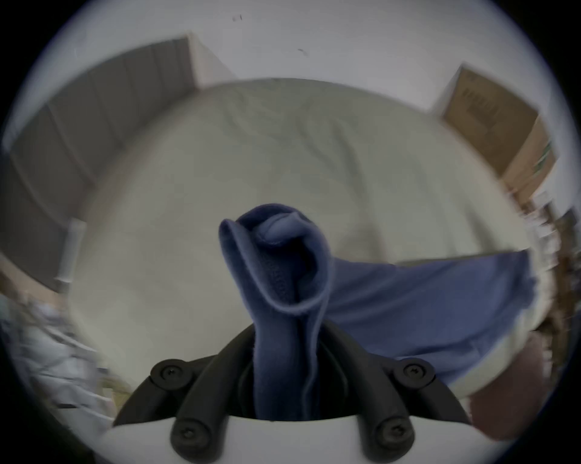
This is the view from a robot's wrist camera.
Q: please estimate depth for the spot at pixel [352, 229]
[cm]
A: 19.3 cm.
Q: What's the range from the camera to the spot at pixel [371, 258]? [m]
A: 0.174 m.
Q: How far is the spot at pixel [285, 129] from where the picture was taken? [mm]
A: 330 mm.
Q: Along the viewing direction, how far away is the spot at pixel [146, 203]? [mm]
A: 246 mm.
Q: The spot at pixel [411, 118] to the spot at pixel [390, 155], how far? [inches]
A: 15.4 in.
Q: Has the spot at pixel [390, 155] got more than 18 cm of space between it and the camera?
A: Yes.
